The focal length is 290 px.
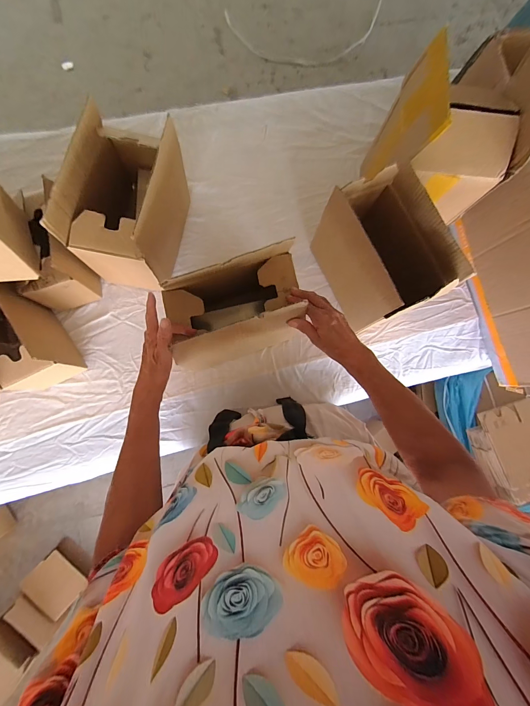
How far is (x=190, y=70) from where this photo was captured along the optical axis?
157.2cm

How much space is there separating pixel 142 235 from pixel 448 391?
3.785 feet

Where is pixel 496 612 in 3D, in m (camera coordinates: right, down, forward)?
(0.129, 0.145, 0.163)

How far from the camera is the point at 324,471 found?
10.06 inches

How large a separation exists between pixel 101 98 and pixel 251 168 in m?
1.40

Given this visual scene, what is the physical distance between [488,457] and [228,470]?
0.98 m

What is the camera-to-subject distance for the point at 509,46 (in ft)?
1.82

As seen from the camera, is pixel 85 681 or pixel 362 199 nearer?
pixel 85 681

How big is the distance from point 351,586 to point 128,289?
2.208ft

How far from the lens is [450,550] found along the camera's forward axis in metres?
0.20

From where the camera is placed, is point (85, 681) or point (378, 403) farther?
point (378, 403)

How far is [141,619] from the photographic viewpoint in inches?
8.06

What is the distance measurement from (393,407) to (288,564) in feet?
0.89

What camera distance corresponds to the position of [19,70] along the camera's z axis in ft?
4.75

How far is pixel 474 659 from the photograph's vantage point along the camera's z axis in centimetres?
14.4

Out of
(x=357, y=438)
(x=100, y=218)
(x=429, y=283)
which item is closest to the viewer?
(x=357, y=438)

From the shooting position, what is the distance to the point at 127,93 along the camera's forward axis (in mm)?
1522

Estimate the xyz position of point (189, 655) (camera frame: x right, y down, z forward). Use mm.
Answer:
(-42, 171, 165)

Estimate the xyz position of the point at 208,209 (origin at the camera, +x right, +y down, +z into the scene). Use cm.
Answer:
(-13.5, -34.2, 69.5)

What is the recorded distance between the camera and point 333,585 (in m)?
0.17

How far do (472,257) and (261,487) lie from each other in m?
0.77

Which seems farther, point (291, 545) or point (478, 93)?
point (478, 93)

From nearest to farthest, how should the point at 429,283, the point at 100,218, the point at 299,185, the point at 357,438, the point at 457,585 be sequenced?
1. the point at 457,585
2. the point at 357,438
3. the point at 100,218
4. the point at 429,283
5. the point at 299,185
